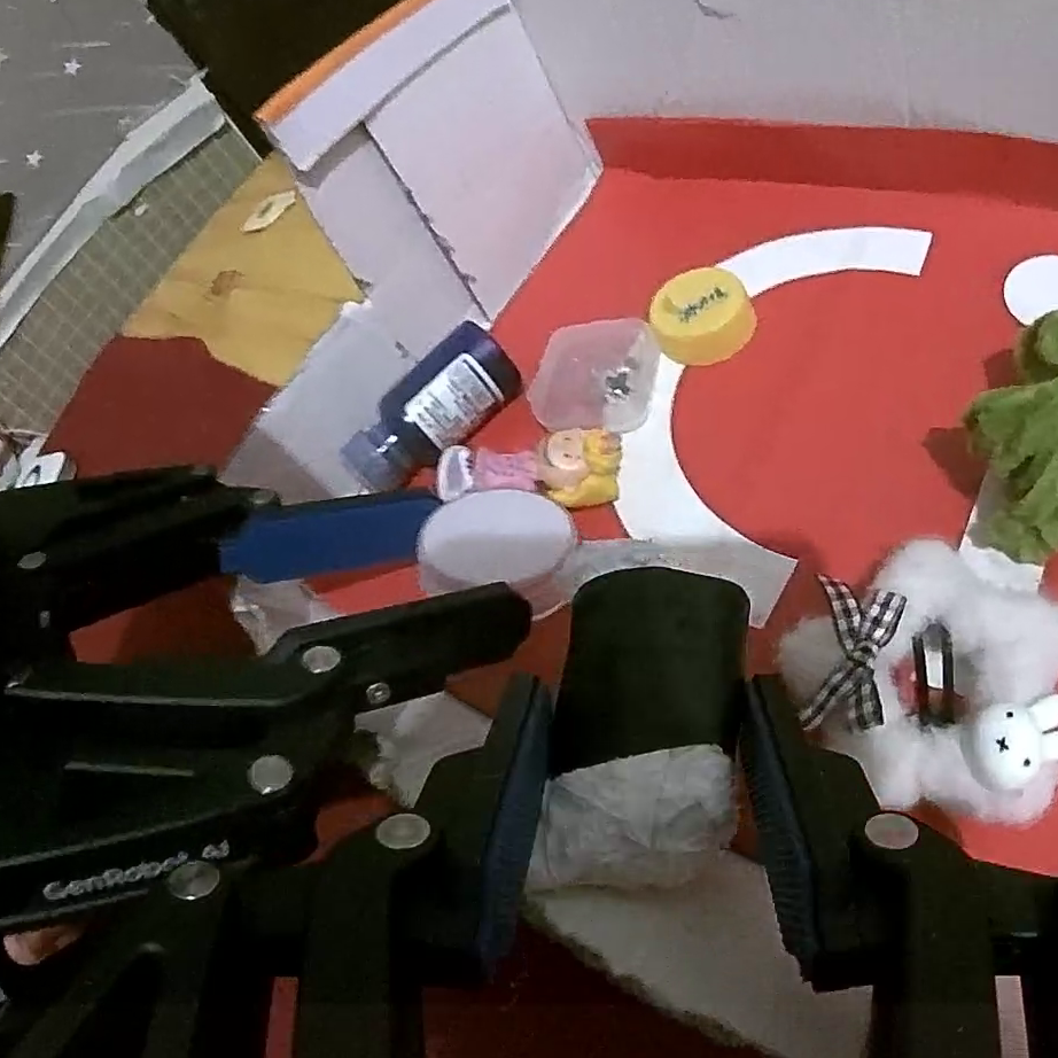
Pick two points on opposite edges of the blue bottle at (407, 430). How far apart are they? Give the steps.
Actual size ~ 5.7 cm
Endpoints: (355, 477), (501, 349)
Size in pixels = sqrt((501 - 355)**2 + (477 - 349)**2) = 194 px
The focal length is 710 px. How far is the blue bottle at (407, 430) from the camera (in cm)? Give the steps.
Distance = focal length * actual size / size in pixels = 710 * 5.7 / 194 = 20.9 cm
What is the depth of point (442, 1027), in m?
0.133
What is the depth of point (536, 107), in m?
0.235
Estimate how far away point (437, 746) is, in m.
0.148
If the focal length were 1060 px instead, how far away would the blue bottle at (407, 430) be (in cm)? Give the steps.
Distance = focal length * actual size / size in pixels = 1060 * 5.7 / 194 = 31.1 cm
